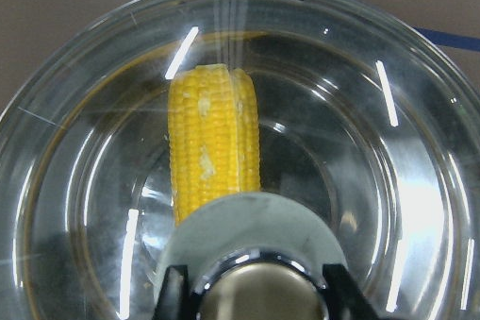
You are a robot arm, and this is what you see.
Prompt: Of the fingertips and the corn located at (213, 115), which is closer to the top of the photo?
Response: The corn located at (213, 115) is closer to the top edge than the fingertips.

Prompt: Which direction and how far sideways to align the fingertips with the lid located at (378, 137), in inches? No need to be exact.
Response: 3in right to line up with the lid located at (378, 137).

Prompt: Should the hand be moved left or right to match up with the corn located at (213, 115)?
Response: Confirmed: left.

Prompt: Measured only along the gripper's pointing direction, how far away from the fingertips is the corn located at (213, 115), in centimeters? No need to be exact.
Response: 7cm or so.

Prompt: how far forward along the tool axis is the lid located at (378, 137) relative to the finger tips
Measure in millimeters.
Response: Looks like 94mm.

